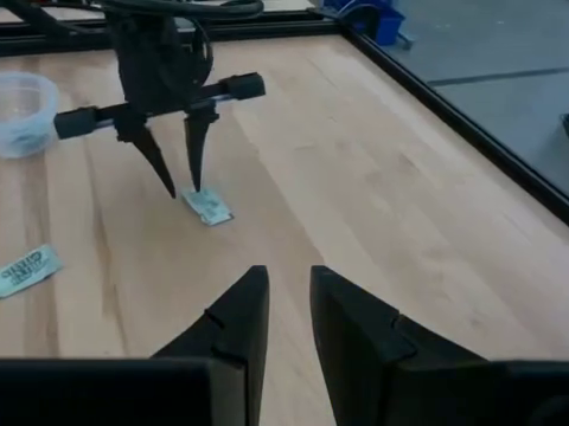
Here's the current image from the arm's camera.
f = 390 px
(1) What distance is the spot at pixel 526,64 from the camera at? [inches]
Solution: 118.0
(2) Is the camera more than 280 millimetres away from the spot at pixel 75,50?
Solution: yep
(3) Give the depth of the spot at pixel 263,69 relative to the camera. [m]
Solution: 0.612
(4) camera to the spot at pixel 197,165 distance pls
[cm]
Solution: 36.0
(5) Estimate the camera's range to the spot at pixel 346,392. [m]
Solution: 0.079
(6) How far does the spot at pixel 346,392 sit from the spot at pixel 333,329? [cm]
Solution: 1.3
